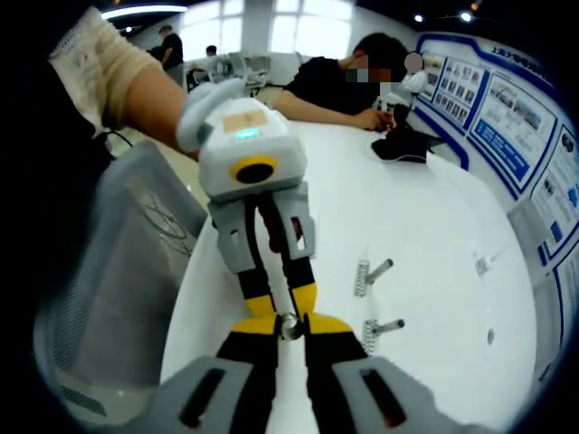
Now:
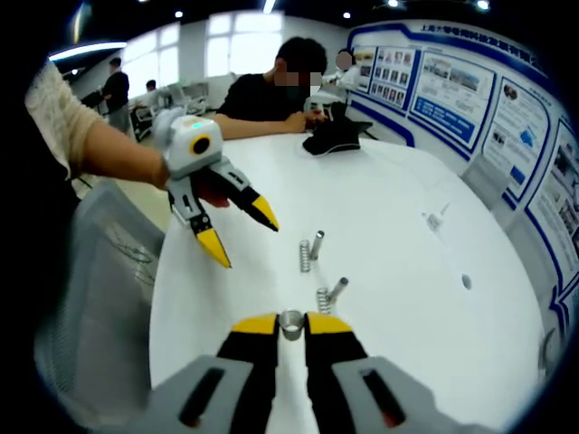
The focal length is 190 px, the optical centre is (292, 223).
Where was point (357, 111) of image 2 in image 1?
[418, 118]
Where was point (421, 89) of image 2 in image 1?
[484, 112]
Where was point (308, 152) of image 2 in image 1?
[377, 154]
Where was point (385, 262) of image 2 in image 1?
[433, 301]
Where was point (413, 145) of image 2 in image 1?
[467, 168]
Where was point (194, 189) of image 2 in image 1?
moved
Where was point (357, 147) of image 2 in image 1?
[424, 162]
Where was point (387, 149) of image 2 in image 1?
[450, 171]
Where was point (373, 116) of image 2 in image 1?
[432, 126]
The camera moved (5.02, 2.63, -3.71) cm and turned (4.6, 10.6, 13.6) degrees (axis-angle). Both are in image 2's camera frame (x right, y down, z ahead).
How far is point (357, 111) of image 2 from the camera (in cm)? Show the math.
Same point in image 1: (418, 118)
Lens distortion: too large to triangulate
Depth by eye ≈ 332.9 cm
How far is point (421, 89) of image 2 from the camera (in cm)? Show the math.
Same point in image 1: (484, 112)
Lens distortion: too large to triangulate
Depth by eye ≈ 163.9 cm
